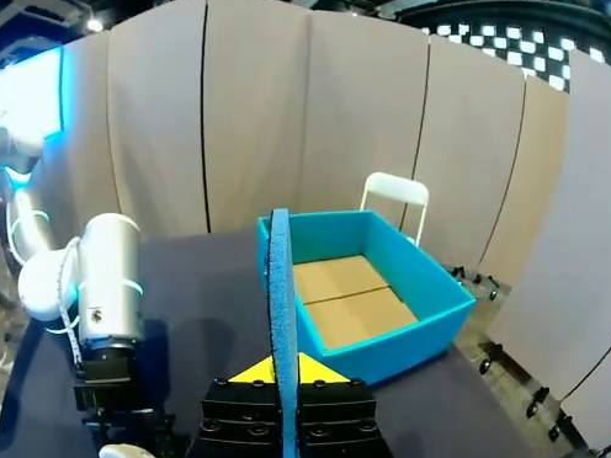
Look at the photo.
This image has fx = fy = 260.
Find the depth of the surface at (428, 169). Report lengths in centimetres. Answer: ~171.6 cm
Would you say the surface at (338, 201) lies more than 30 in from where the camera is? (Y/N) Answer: Y
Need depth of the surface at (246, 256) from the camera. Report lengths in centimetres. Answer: ~68.1 cm
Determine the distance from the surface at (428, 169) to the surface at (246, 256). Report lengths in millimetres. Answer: ~1564 mm
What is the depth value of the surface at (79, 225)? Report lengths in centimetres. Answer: ~143.4 cm
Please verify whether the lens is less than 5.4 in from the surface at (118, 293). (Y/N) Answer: N
